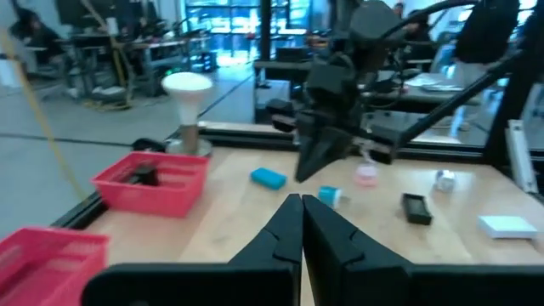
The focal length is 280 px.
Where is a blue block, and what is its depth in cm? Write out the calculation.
Location: (267, 178)
Edge pixels: (252, 172), (284, 184)
Size in pixels = √((284 − 252)² + (184 − 172)²) = 34 px
True size ≈ 6.6 cm
Depth = focal length × true size ÷ size in pixels = 280 × 6.6 ÷ 34 = 54.4 cm
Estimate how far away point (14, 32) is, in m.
3.633
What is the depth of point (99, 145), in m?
2.677
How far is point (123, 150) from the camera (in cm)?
259.0
